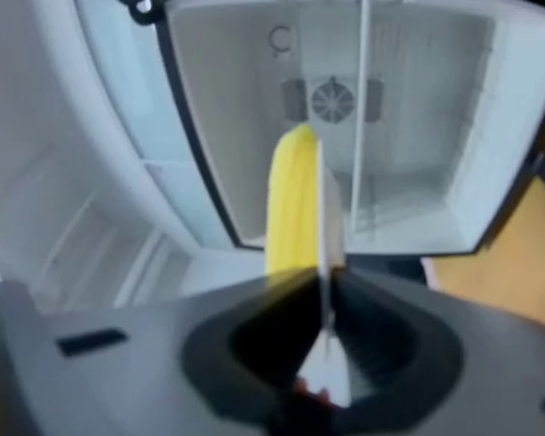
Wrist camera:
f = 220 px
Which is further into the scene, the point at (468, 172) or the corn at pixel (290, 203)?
The point at (468, 172)
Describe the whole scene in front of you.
An open fridge with a pale, mostly empty interior fills the background, with a round vent on its back wall and its door swung open on the left. In the foreground, a dark gripper holds a long yellow object with something white beside it. A patch of tan surface shows at the right edge.
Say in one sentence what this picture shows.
A gripper is holding a yellow object that looks like an ear of corn in front of an open, nearly empty fridge.
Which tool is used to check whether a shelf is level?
A spirit level.
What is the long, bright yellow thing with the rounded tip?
It looks like an ear of corn, possibly a toy one.
